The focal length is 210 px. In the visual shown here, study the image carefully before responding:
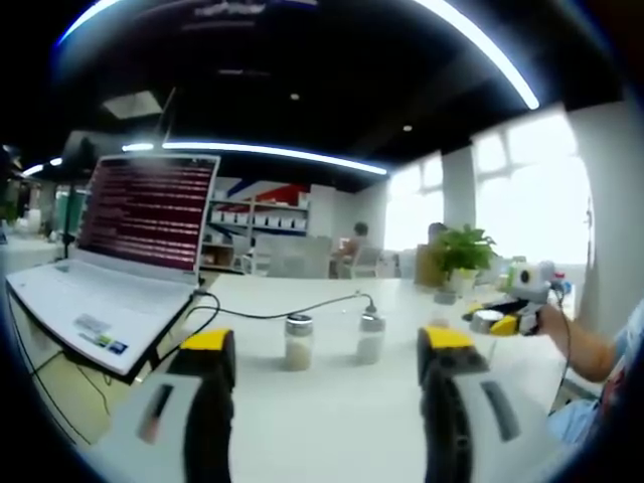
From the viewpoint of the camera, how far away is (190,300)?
0.830ft

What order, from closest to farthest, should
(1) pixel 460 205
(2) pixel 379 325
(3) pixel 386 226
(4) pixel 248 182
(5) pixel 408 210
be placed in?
(2) pixel 379 325 < (1) pixel 460 205 < (5) pixel 408 210 < (3) pixel 386 226 < (4) pixel 248 182

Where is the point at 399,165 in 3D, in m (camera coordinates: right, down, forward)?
(1.522, -1.554, 4.072)

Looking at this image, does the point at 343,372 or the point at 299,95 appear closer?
the point at 343,372

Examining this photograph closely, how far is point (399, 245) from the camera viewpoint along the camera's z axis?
397.2cm

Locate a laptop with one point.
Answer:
(120, 252)

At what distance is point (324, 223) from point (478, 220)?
3777 millimetres

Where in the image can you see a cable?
(272,317)

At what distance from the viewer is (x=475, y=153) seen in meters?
2.301

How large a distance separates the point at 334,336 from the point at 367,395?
0.723 feet

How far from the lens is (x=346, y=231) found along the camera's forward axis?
18.416ft

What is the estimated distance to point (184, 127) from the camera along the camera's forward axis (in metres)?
2.706

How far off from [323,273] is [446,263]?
2.992 ft

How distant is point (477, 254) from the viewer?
89.4 cm

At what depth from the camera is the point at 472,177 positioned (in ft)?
7.790

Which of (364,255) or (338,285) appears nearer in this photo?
(338,285)

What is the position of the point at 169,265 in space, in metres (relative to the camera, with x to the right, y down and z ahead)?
(-0.271, 0.044, 0.284)

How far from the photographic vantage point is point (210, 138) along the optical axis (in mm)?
3262

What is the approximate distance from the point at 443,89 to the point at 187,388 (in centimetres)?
266.7
